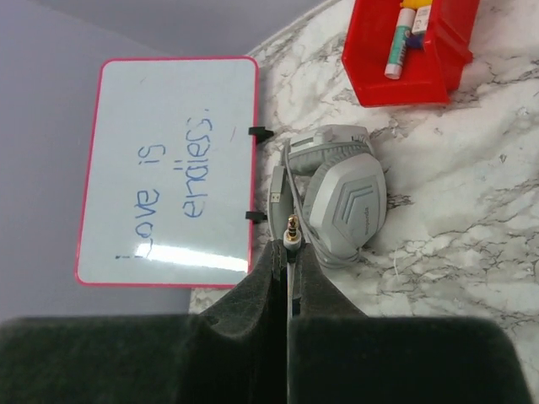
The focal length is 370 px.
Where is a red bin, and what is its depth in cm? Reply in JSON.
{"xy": [434, 64], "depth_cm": 34.7}
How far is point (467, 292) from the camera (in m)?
0.351
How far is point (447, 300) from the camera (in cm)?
36.5
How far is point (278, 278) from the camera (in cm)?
10.3
